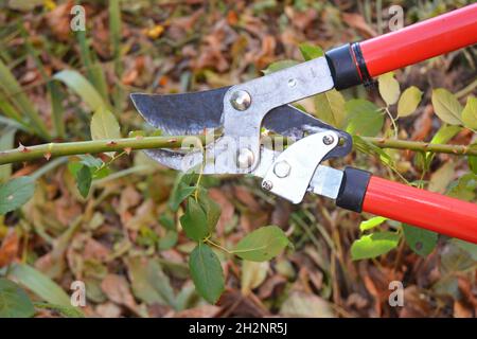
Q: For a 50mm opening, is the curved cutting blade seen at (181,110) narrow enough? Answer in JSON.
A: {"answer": true}
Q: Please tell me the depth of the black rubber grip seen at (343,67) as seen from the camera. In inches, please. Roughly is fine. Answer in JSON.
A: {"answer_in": 30}
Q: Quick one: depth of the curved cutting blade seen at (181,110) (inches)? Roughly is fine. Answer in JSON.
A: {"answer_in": 31}
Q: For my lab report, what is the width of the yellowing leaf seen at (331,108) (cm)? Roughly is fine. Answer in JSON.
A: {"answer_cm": 3}
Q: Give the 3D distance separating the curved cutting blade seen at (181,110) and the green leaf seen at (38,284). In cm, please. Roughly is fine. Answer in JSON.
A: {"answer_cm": 36}
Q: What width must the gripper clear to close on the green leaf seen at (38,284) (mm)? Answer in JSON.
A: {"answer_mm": 22}
